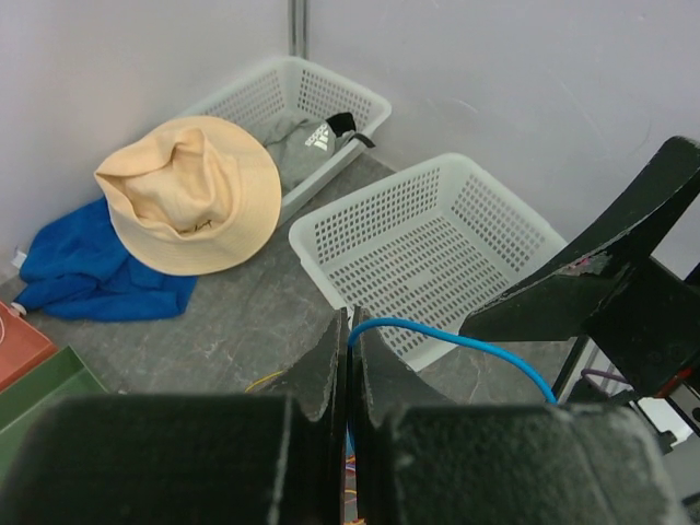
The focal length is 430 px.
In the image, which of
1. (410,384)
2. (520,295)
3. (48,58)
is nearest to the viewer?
(410,384)

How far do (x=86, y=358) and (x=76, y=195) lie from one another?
264mm

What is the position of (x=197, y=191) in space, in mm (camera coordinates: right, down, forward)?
(-211, -96, 568)

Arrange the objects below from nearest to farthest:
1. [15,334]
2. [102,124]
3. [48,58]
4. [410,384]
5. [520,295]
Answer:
[410,384], [520,295], [48,58], [15,334], [102,124]

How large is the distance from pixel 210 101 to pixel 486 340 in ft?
2.330

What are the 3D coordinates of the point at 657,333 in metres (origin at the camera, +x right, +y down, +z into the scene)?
(0.133, 0.030, 0.186)

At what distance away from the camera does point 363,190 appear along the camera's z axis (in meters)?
0.641

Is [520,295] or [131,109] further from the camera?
[131,109]

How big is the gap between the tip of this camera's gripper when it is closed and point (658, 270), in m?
0.142

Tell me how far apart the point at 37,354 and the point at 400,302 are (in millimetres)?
472

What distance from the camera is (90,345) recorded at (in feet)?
1.874

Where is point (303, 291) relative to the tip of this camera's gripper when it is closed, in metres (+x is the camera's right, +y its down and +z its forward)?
(-0.079, 0.023, 0.505)

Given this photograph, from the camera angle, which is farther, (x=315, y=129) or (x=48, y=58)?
(x=315, y=129)

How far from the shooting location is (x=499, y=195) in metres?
0.682

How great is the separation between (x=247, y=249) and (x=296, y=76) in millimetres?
425

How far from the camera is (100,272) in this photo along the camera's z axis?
592mm

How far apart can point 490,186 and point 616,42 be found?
0.246m

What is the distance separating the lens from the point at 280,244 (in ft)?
2.302

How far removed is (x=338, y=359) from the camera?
9.8cm

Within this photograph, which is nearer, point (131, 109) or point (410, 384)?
point (410, 384)

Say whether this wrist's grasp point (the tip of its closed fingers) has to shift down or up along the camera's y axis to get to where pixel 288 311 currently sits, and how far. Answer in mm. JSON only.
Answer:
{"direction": "down", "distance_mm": 51}

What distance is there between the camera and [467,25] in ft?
2.051

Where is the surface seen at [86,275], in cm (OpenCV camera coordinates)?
(-37.1, 1.5, 58.5)

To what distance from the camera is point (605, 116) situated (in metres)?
0.583

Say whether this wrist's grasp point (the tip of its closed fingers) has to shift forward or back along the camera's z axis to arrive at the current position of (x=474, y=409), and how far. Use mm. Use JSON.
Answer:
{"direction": "back", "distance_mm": 116}

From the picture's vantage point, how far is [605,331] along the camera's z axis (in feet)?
0.686

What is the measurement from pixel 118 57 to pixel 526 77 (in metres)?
0.581
